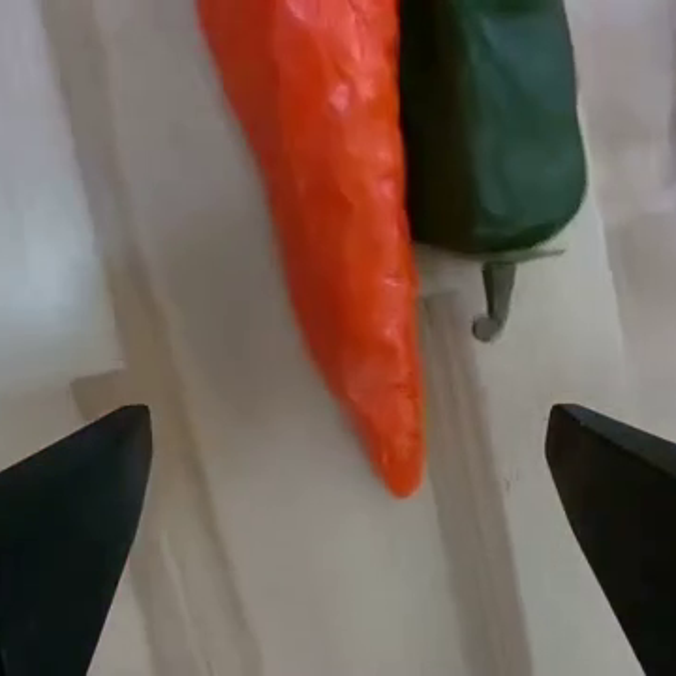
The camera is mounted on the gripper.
does the carrot seen at x=303, y=49 fall within 10 cm of gripper tips
a. No b. Yes
-> b
